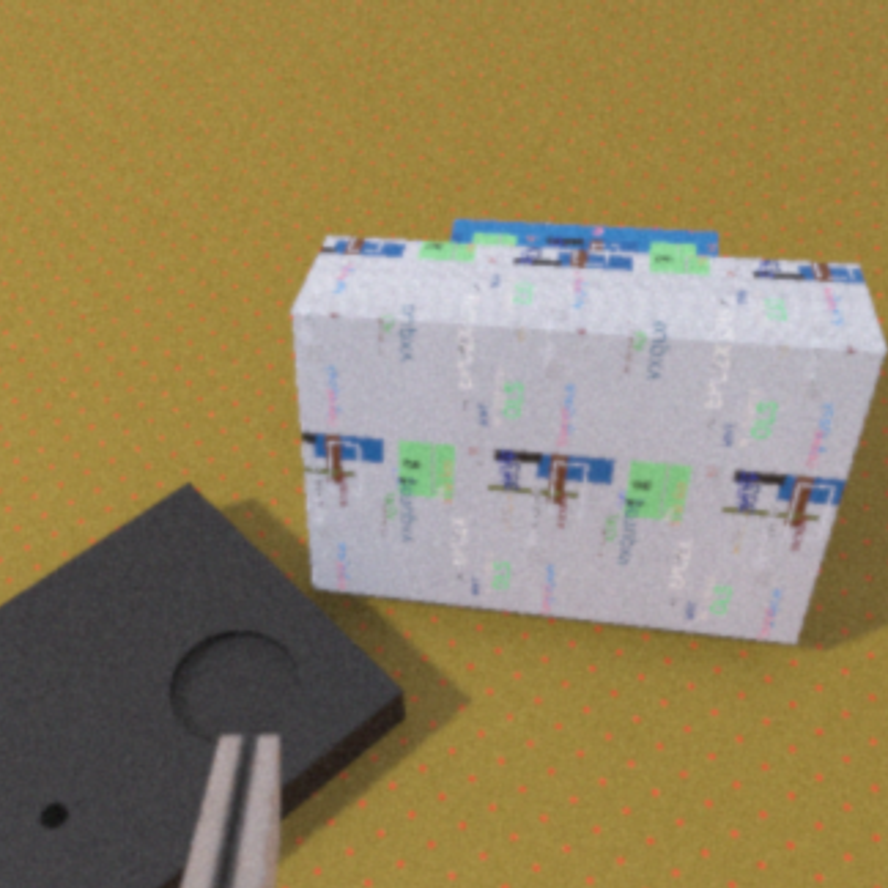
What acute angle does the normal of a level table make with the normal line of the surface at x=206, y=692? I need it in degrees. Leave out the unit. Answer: 0
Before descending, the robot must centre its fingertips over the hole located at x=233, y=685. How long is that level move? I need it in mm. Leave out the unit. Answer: 94
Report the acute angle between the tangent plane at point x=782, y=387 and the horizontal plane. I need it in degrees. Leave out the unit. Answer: 78
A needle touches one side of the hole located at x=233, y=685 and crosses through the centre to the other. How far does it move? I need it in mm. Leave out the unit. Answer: 37
